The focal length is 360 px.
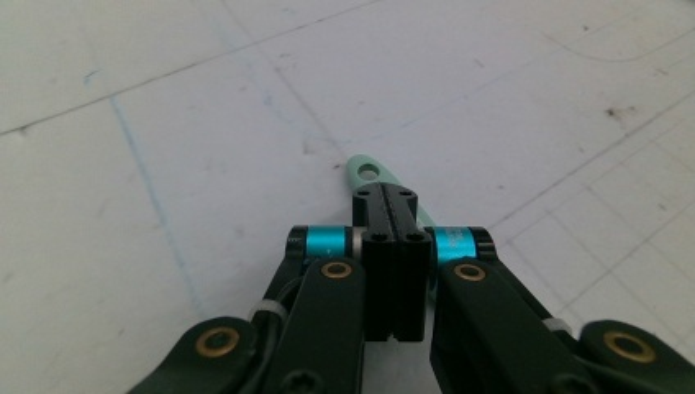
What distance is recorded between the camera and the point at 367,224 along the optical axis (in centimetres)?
8.1

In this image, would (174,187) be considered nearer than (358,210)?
No

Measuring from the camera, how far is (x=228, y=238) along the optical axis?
4.39 inches

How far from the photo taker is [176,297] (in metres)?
0.102

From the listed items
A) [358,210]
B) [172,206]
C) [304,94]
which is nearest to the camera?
[358,210]

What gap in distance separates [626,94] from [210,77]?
0.176m

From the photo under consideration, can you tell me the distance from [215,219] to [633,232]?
137 mm

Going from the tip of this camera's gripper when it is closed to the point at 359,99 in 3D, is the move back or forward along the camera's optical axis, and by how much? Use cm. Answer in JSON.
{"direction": "forward", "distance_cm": 3.1}

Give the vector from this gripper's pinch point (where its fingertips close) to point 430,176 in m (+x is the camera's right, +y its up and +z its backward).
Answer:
(0.019, 0.015, -0.012)

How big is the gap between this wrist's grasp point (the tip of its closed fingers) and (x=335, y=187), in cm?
2.0

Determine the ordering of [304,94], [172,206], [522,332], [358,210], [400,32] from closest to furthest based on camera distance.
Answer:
[522,332] → [358,210] → [172,206] → [304,94] → [400,32]

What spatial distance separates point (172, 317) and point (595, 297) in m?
0.122

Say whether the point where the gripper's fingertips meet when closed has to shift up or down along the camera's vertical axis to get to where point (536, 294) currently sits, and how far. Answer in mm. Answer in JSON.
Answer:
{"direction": "down", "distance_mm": 21}

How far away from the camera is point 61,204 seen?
11.6 centimetres

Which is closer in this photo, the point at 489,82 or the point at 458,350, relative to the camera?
the point at 458,350

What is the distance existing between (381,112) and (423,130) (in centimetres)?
1.8

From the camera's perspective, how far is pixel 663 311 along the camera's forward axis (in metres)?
0.103

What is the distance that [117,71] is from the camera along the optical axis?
0.150 meters

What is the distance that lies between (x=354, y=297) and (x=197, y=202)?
0.258 ft

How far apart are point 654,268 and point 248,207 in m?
0.130

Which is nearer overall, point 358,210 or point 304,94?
point 358,210

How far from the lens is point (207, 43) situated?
0.161 metres

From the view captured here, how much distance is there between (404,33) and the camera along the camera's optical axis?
0.168m

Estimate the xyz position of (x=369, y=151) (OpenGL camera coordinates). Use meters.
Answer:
(0.008, 0.017, -0.131)

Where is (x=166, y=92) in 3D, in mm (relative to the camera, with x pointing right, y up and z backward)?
(-74, 42, -144)

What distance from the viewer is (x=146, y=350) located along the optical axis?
9.4cm

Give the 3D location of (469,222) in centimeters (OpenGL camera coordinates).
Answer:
(4.0, -0.8, -11.6)
